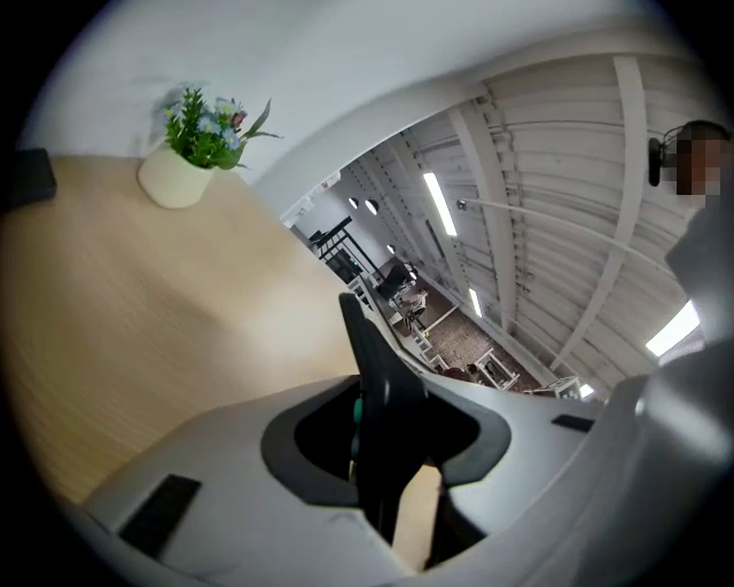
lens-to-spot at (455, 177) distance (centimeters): 253
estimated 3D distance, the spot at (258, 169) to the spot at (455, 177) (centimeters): 298
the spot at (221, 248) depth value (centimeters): 24
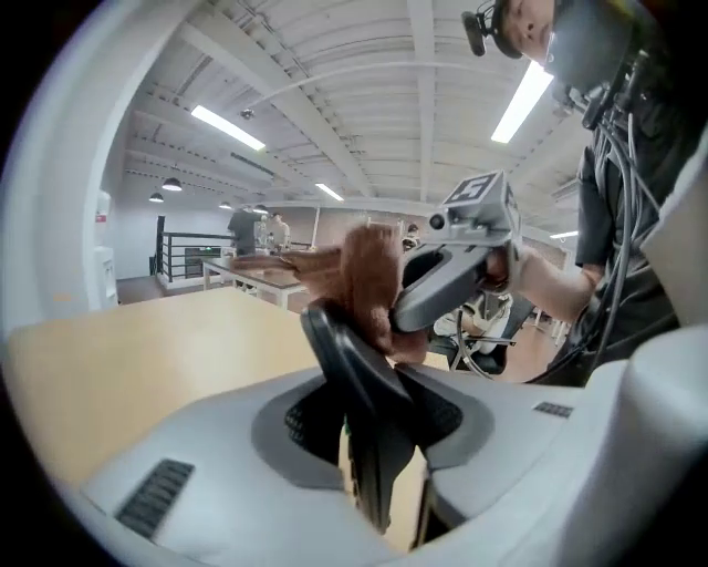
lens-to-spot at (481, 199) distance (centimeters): 13
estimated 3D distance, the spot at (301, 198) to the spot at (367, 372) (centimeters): 577
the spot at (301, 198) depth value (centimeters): 480
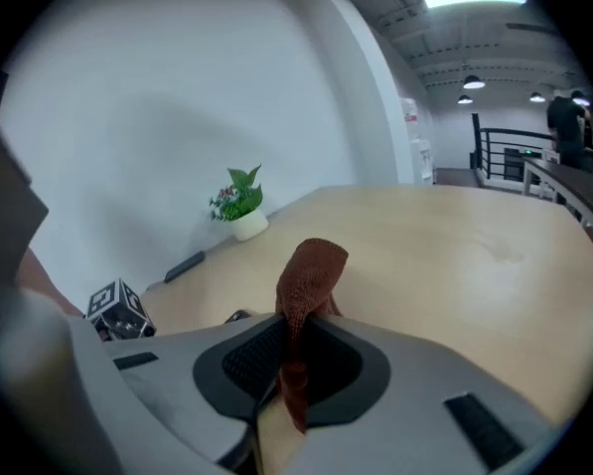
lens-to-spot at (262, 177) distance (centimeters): 61
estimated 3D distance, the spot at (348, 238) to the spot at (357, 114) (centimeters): 105
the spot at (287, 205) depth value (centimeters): 70
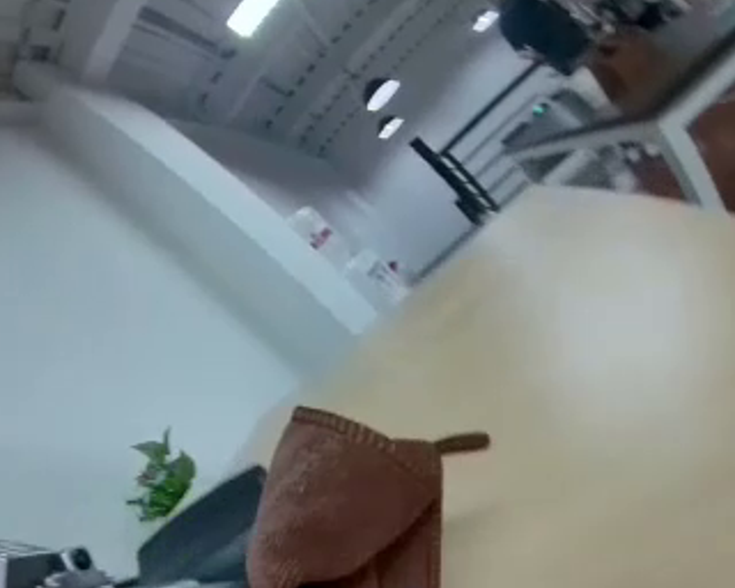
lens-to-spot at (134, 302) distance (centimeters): 100
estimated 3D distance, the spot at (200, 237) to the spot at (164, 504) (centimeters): 119
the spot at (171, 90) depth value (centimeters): 276
